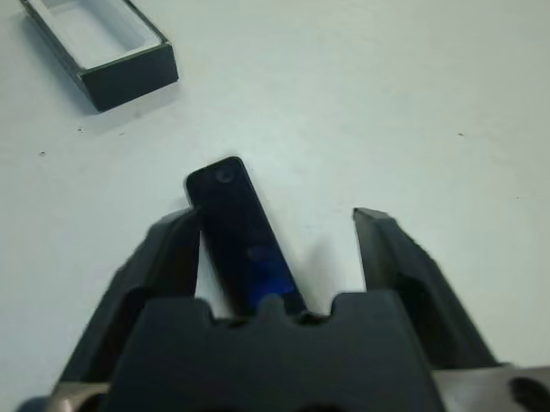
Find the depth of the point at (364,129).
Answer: 163 millimeters
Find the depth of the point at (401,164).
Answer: 153 millimeters
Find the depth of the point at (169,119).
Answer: 154 millimeters
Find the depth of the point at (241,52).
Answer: 187 millimeters
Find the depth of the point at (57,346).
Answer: 95 millimeters
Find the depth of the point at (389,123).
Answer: 168 millimeters
